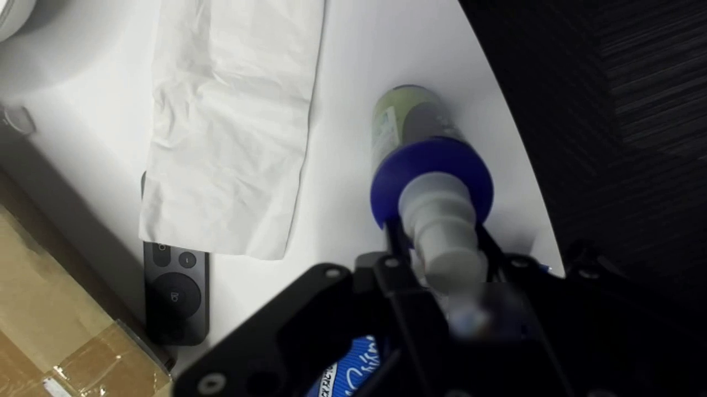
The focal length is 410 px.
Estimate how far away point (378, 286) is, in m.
0.12
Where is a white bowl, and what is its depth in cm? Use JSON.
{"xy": [18, 17], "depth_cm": 24.5}
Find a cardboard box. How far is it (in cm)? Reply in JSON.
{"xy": [74, 354], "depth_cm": 24.9}
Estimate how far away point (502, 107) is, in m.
0.29
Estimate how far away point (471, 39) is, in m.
0.28
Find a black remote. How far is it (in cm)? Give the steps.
Pixel: (175, 265)
Opposite edges: (146, 294), (209, 293)
Span in pixels = sqrt((209 - 146)^2 + (294 - 293)^2) = 63 px
Real span ≈ 4.8 cm
Depth = focal length * real span / span in pixels = 410 * 4.8 / 63 = 31.2 cm
